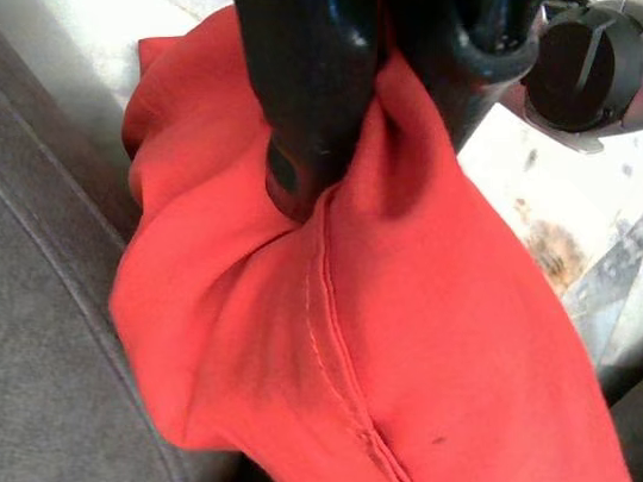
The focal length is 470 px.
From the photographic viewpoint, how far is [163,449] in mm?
187

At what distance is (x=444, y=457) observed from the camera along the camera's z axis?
68mm

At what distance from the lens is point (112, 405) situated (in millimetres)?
175

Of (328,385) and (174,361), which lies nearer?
(328,385)

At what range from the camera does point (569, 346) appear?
7.7 cm

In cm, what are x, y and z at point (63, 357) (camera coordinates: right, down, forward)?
(-8.8, 4.0, 16.6)

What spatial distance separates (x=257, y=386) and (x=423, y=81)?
62mm

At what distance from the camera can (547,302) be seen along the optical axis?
73 mm

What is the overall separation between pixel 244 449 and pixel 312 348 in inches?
1.87

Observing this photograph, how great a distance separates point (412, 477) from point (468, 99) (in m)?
0.054

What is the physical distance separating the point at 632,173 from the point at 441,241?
38.47 inches

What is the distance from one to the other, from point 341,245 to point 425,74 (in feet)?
0.081

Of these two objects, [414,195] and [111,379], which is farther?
[111,379]

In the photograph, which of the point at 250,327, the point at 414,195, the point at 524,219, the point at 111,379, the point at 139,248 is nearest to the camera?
the point at 414,195

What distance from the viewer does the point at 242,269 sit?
10.5 centimetres

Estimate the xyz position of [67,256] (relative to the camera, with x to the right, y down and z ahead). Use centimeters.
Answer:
(-9.3, 0.6, 17.6)

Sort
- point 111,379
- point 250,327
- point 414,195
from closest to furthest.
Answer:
point 414,195 < point 250,327 < point 111,379

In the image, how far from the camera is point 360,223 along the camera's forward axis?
0.207ft

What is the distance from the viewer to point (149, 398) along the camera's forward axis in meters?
0.137

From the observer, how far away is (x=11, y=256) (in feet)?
0.525

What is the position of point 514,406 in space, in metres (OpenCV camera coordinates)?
(0.028, 0.024, 0.067)

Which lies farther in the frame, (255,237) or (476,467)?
(255,237)
